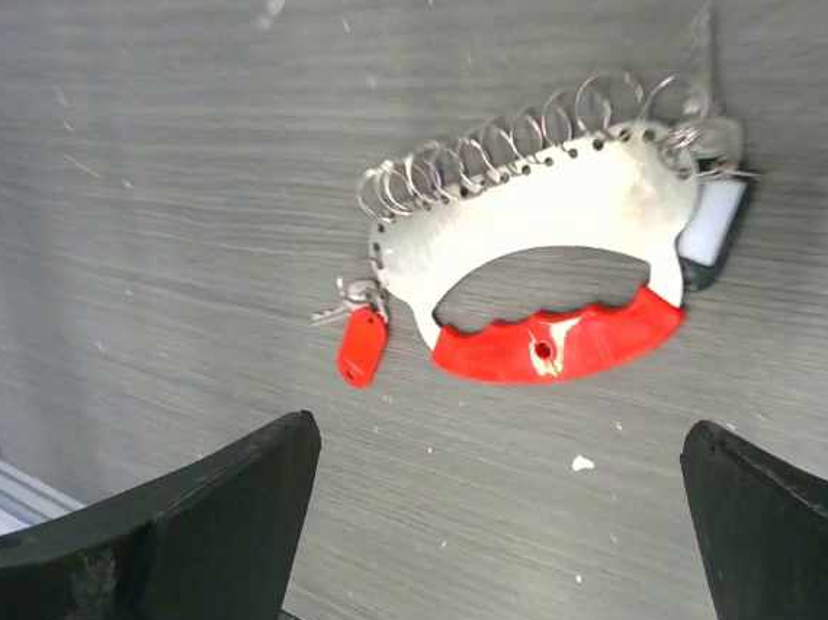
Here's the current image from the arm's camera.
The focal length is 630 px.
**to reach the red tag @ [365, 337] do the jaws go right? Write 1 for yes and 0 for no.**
0

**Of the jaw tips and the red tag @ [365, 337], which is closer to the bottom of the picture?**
The jaw tips.

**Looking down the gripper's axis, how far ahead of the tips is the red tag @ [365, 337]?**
4.8 in.

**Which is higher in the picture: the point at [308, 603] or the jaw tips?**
The jaw tips.

